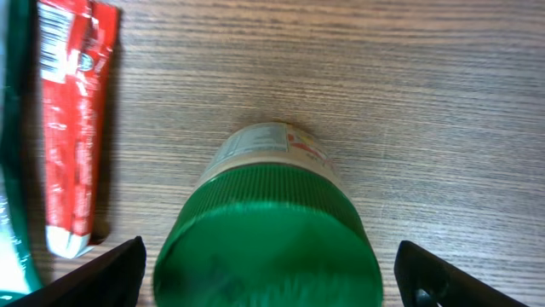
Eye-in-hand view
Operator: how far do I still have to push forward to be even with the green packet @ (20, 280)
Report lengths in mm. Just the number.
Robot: 51
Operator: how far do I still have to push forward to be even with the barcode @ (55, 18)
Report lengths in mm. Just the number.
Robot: 66
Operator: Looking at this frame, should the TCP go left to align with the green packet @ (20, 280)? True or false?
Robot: True.
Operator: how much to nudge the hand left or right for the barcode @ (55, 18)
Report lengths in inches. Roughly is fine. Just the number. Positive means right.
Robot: -4
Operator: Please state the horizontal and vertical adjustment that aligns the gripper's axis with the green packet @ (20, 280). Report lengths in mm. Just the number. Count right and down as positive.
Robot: (-158, 75)
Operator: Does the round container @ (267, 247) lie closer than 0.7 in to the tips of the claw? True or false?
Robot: False.
